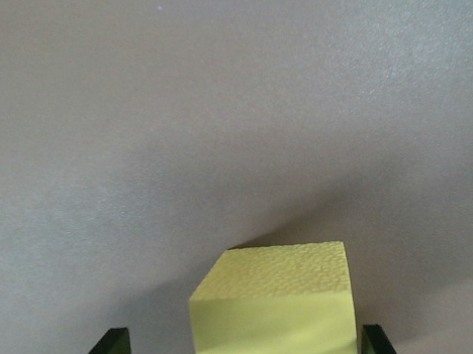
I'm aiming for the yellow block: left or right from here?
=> Right.
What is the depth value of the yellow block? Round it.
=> Roughly 14 centimeters.
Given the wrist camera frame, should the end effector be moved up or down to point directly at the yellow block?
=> Up.
